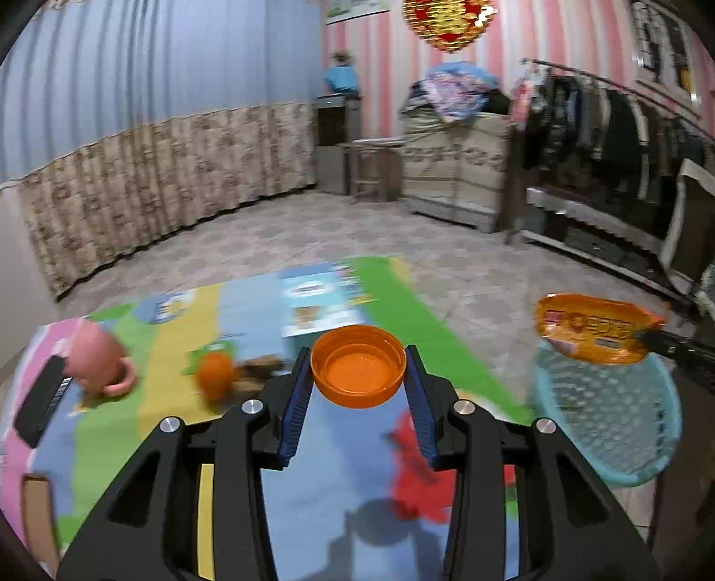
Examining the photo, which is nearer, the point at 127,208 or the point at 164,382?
the point at 164,382

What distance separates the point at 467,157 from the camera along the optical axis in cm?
170.0

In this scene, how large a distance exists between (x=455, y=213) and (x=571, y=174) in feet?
3.483

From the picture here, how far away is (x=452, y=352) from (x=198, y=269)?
5.298 ft

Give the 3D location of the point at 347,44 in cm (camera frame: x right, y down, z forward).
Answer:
(-9.9, -257.0, 210.3)

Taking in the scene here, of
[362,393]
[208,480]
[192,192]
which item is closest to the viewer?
[362,393]

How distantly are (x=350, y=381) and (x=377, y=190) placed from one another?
8.604ft

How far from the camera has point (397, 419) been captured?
0.228 m

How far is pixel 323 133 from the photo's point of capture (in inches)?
99.96

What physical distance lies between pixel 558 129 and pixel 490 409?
1.810 metres

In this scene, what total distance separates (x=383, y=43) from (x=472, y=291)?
98.01 inches

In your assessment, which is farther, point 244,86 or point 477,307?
point 244,86

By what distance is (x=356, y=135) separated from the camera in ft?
8.234

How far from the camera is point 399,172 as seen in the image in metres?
2.347

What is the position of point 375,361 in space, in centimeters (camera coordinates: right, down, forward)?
(0.7, 2.9, 11.4)

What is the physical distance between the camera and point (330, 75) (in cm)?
216.9

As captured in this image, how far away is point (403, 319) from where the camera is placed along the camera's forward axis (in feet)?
1.133

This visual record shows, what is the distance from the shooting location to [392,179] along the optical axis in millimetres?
2468

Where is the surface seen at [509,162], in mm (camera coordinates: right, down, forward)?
(1114, -930, 1686)

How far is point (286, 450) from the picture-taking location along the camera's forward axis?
0.064 metres

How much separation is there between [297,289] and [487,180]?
1849 millimetres

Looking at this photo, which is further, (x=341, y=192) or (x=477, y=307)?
(x=341, y=192)

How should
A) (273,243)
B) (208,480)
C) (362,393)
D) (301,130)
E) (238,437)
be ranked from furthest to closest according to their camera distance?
(301,130) > (273,243) > (208,480) > (362,393) > (238,437)
